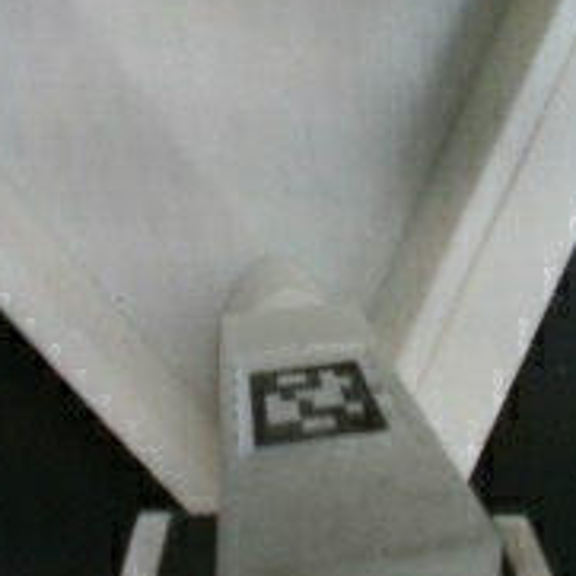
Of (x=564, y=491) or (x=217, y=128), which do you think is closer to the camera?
(x=217, y=128)

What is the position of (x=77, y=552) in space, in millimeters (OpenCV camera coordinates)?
(-61, 43, 147)

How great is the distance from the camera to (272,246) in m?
0.14

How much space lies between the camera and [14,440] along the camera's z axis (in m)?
0.14

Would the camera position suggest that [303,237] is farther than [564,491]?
No

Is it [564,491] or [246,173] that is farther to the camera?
[564,491]

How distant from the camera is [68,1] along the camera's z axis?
0.421 ft

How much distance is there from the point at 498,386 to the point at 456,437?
1.3cm

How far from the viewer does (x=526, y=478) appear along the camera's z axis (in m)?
0.17

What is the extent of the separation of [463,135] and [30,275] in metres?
0.11

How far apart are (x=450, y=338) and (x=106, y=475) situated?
98 mm

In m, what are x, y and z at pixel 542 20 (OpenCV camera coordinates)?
(0.066, -0.039, 0.129)

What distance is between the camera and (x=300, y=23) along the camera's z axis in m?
0.14

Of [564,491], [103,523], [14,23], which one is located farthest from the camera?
[564,491]

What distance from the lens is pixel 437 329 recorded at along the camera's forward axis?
12.8cm

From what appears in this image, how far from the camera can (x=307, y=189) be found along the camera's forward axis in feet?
0.47

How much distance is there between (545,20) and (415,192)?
42mm

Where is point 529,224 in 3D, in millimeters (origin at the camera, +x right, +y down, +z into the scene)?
(63, -9, 130)

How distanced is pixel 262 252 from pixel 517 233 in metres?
0.07

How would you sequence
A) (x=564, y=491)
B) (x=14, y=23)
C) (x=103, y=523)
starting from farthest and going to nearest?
(x=564, y=491), (x=103, y=523), (x=14, y=23)

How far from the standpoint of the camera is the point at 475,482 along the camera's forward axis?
0.548 feet

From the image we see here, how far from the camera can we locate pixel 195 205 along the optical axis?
140 mm

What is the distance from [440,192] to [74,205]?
10.0cm
